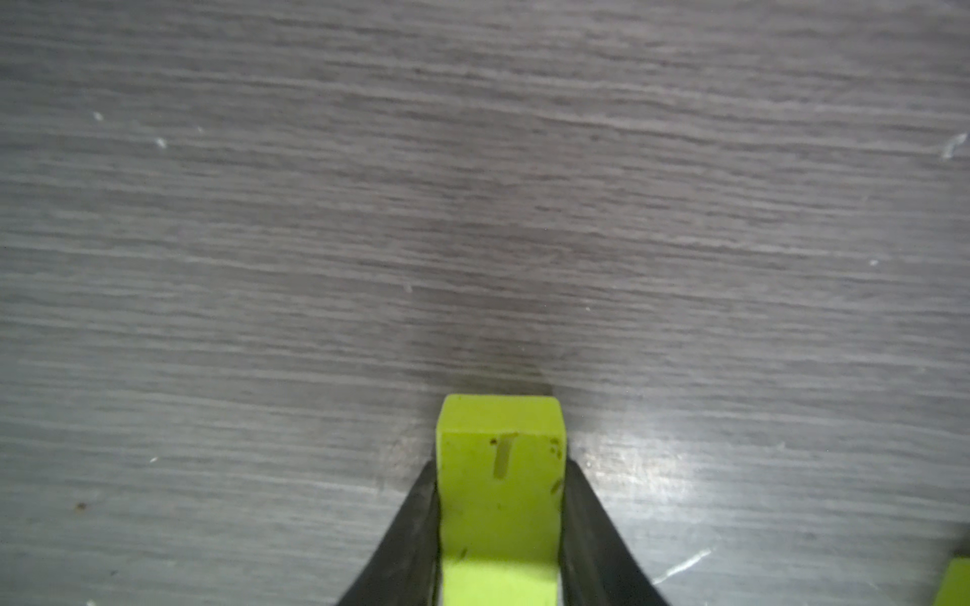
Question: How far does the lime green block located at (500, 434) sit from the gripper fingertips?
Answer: 0.031 metres.

